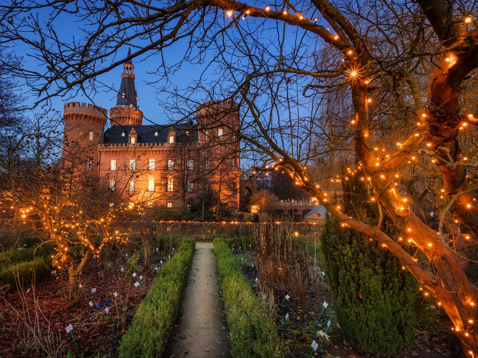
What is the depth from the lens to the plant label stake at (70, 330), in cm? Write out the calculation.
Opposite edges: (70, 323), (79, 355)
Real size across the view ~ 35.9 cm
Size in the image = sqrt((79 - 70)**2 + (355 - 323)**2) = 33 px
Focal length ~ 270 px
Distance from the camera = focal length * real size / size in the image = 270 * 35.9 / 33 = 293.7 cm
